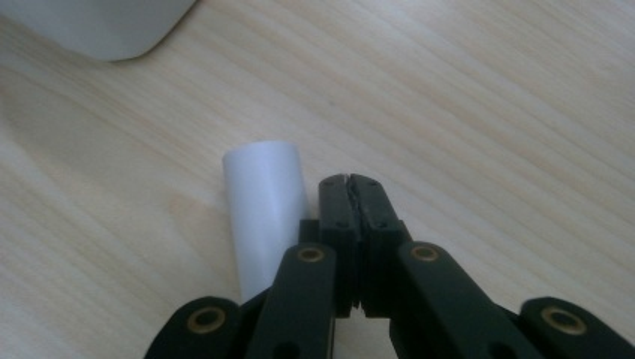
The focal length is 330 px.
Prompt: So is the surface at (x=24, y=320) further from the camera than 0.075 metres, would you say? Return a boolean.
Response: True

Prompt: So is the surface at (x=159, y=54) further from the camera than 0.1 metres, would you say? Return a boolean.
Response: True

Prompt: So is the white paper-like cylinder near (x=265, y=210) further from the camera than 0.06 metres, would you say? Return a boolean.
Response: True

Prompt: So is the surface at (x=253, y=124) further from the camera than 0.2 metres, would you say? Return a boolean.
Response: False

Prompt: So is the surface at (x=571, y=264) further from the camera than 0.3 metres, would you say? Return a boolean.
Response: False

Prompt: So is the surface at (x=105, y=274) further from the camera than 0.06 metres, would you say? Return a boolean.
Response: True

